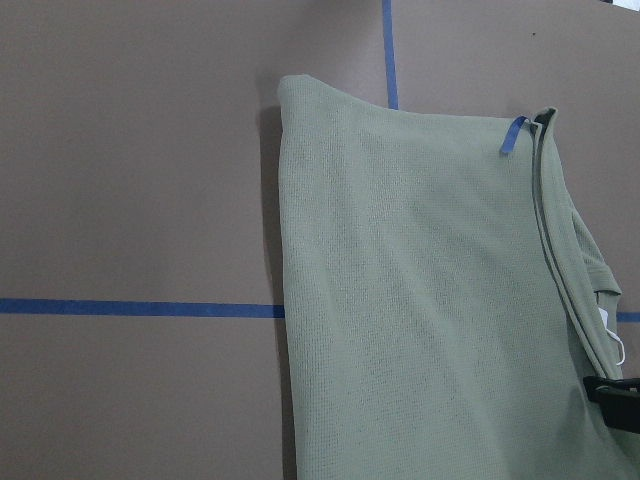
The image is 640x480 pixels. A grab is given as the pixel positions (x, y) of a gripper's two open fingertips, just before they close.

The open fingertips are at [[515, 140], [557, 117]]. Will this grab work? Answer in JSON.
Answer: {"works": true}

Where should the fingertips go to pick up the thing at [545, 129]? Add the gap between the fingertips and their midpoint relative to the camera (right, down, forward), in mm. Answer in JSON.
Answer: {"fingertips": [[512, 141], [558, 116]], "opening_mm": 75, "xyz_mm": [222, -118, 479]}

